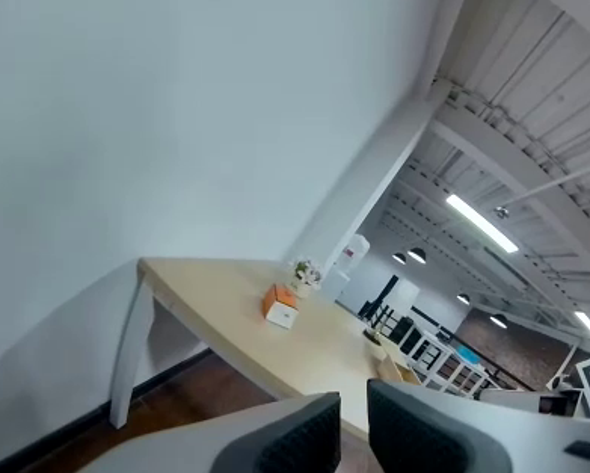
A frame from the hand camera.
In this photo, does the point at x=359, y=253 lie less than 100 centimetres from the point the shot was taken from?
No
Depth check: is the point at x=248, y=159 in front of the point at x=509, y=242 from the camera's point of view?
Yes
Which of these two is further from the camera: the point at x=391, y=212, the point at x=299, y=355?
The point at x=391, y=212
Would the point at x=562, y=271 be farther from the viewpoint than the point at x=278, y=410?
Yes
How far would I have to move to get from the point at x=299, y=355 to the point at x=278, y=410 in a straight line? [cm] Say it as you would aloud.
Fifty-eight centimetres
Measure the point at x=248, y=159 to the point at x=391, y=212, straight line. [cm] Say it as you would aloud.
Four hundred forty-four centimetres
